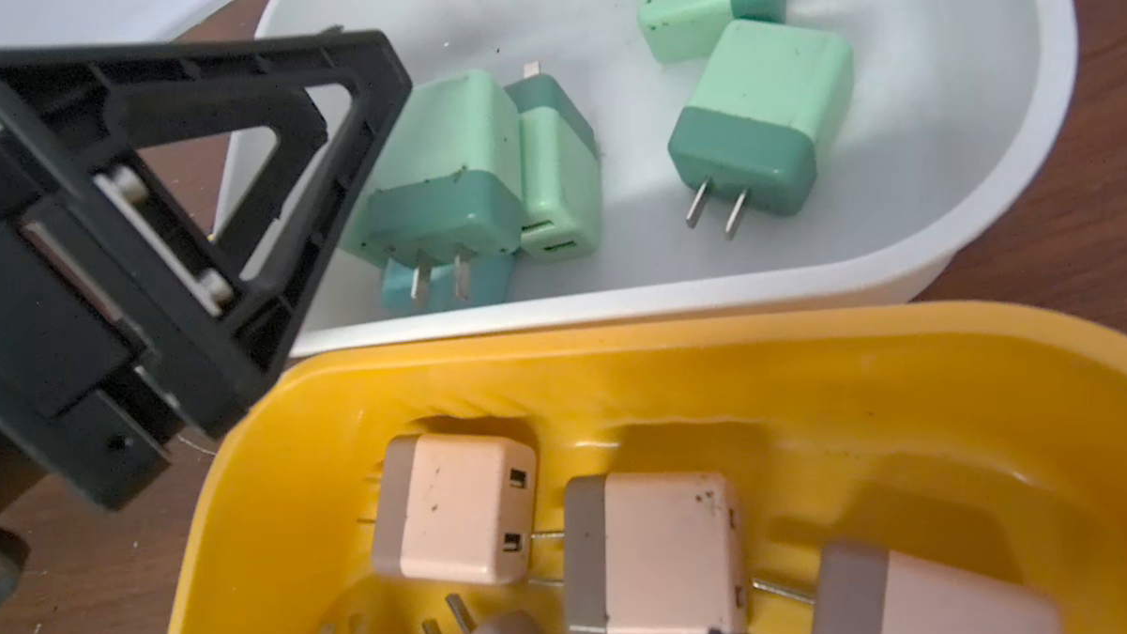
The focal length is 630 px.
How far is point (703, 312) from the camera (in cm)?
13.2
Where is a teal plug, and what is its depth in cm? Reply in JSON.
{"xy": [756, 125], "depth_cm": 18.4}
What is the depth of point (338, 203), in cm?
15.8
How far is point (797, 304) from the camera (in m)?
0.12
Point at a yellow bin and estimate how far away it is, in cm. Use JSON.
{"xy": [995, 439], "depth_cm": 14.8}
